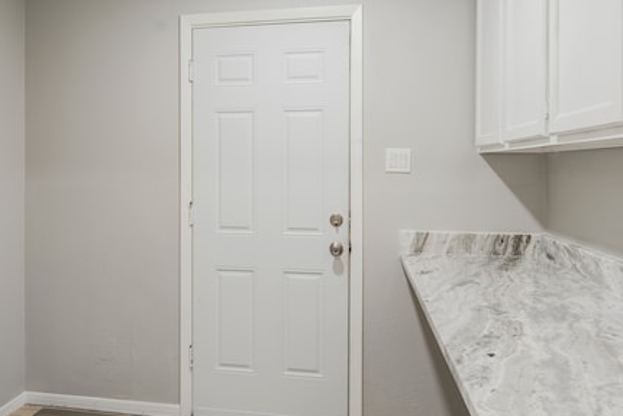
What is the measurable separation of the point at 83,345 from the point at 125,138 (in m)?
1.20

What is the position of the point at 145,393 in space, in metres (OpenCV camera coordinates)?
(-0.93, 1.03, 2.69)

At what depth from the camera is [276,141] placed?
2.55 meters

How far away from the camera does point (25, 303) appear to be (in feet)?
8.94

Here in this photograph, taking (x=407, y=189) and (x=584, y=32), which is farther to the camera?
(x=407, y=189)

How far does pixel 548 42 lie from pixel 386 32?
3.49 feet

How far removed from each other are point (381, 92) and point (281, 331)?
1346 millimetres

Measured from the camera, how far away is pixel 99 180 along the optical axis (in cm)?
265

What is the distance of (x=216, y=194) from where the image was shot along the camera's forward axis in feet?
8.56

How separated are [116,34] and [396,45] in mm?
1520

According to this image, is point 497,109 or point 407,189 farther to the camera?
point 407,189

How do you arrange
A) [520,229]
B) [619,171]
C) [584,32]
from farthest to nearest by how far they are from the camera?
1. [520,229]
2. [619,171]
3. [584,32]

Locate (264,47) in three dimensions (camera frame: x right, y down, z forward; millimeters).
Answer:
(-253, -850, 2538)

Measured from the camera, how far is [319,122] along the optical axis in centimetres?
252

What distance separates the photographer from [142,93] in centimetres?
261

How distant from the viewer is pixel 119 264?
2.67 meters

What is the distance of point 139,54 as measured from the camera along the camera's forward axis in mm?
2600

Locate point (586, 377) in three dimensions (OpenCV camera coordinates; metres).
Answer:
(0.58, 0.36, 1.12)

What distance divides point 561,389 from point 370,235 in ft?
4.98

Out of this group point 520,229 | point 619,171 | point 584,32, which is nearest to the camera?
point 584,32

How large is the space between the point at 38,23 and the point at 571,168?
2.85m

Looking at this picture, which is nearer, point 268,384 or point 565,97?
point 565,97

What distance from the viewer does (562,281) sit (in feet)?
6.52
